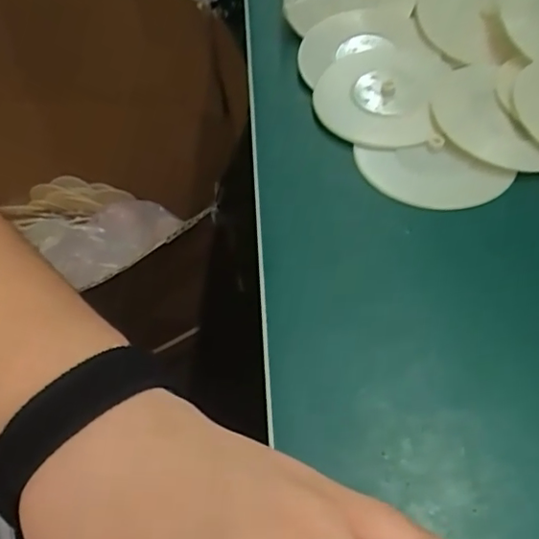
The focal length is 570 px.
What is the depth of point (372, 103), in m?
0.329
